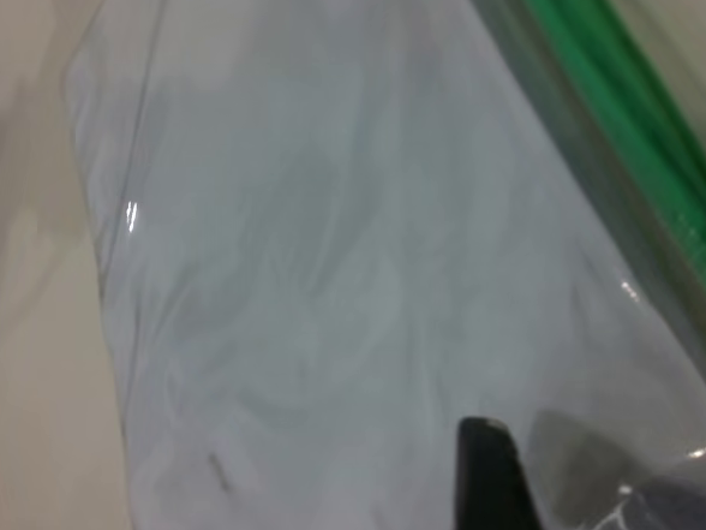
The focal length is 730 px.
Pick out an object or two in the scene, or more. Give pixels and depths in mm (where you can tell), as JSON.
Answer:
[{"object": "bag", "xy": [321, 277], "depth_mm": 212}, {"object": "zipper", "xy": [614, 107]}]

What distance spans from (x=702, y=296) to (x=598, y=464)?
0.042 metres

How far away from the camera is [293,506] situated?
210 millimetres

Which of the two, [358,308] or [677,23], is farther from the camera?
[358,308]

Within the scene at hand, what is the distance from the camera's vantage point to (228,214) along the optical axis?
0.825ft

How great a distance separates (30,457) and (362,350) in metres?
0.243

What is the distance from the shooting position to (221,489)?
239mm

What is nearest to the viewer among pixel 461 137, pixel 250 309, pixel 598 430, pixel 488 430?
pixel 488 430

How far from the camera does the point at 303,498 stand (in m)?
0.208

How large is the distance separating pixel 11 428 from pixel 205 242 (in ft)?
0.666

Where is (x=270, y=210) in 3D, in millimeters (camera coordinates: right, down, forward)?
(-26, -17, 233)

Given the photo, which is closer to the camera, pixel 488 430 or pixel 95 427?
pixel 488 430

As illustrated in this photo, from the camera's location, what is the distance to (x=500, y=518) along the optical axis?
9.3 centimetres

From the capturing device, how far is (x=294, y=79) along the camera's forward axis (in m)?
0.229

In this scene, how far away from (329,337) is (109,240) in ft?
0.495

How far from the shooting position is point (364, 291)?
0.650 feet

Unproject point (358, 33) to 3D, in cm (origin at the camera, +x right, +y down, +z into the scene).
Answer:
(0.1, -6.5, 20.6)

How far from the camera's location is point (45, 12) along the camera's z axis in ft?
1.320
